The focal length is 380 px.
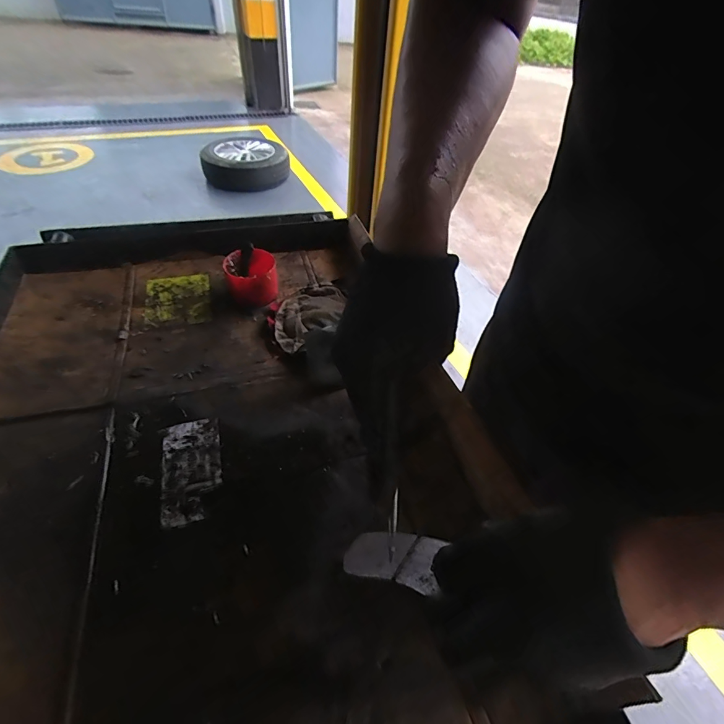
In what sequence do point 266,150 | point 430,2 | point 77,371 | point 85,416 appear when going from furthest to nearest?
point 266,150
point 77,371
point 85,416
point 430,2

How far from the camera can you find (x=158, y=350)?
44.0 centimetres

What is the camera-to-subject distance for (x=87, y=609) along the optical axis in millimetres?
266

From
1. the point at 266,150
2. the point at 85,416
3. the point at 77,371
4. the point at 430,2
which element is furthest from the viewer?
the point at 266,150

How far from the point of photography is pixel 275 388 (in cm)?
40.6

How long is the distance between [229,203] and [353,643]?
2745 millimetres

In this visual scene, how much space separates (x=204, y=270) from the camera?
54.6 cm

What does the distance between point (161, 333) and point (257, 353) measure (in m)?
0.12

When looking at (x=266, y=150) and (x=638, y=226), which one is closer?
(x=638, y=226)

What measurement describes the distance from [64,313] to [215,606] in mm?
407

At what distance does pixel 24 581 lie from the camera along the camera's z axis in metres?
0.27

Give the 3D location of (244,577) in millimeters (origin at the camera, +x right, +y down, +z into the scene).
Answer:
(-90, 164, 288)

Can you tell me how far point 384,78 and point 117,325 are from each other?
1.05 meters

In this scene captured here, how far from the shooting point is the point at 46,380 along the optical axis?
394 millimetres

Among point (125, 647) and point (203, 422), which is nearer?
point (125, 647)

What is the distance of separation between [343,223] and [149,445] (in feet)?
1.39

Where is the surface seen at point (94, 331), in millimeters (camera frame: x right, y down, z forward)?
(-321, -36, 454)

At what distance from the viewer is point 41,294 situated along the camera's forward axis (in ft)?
1.59

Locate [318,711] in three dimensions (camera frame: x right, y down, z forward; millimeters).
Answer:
(-28, 222, 240)

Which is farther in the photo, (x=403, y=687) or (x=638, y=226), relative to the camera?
(x=638, y=226)

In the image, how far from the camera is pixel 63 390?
15.26 inches

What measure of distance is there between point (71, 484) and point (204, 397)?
0.13 metres

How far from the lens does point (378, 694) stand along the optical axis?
246mm
